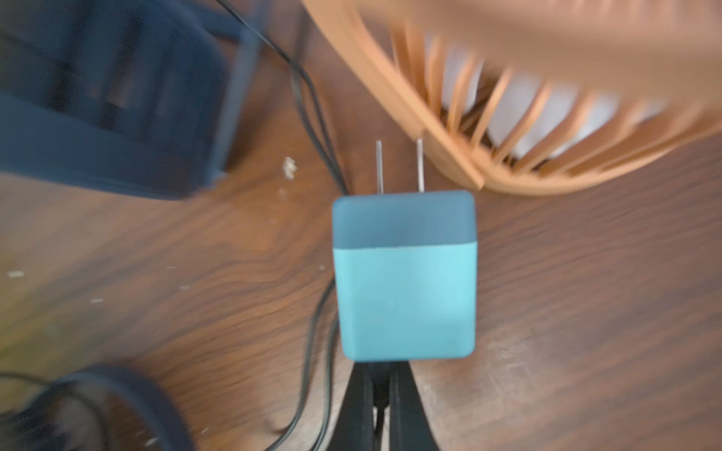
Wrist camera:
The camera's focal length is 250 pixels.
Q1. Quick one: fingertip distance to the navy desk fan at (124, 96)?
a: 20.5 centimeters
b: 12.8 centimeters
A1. b

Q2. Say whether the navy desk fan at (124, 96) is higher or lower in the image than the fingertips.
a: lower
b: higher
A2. b

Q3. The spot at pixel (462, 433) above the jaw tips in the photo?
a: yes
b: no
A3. b

